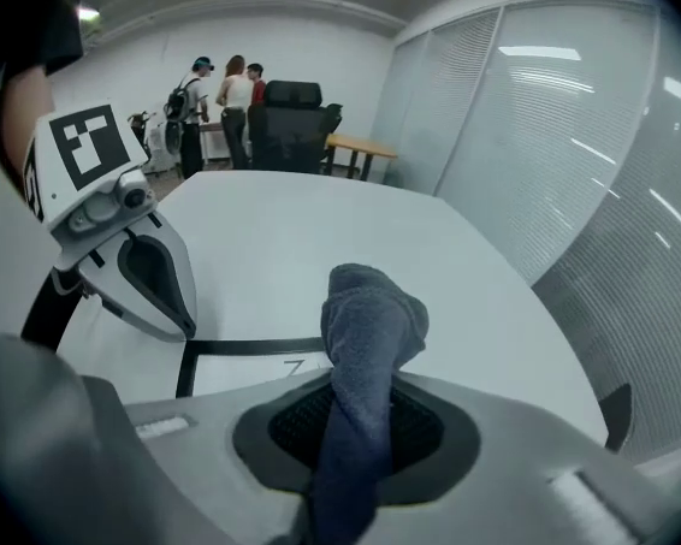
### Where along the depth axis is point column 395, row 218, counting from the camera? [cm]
45.5cm.

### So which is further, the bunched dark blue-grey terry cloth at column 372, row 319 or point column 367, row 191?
Point column 367, row 191.

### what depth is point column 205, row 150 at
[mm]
2787mm.

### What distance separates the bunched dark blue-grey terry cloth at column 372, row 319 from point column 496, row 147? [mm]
1524mm.

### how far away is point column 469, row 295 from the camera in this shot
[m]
0.289m.

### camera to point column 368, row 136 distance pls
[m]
3.013m.

